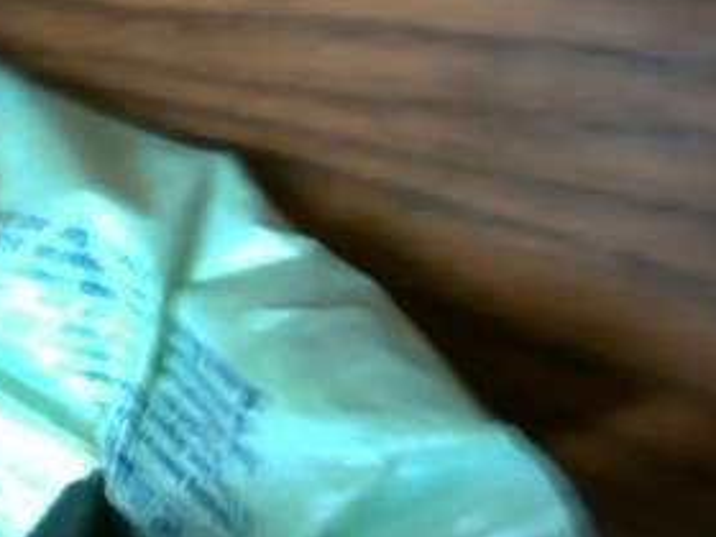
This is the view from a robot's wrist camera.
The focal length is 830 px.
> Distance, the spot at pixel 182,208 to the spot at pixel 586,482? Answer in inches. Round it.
~2 inches
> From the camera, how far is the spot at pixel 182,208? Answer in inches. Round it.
~3 inches
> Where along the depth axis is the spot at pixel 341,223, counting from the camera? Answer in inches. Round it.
~4 inches
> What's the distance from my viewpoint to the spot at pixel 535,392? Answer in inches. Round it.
~3 inches
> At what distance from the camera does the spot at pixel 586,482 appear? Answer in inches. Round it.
~3 inches
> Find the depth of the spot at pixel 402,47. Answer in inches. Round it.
~3 inches
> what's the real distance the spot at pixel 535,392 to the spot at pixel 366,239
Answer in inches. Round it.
~1 inch
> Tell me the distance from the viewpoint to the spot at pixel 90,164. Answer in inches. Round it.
~4 inches
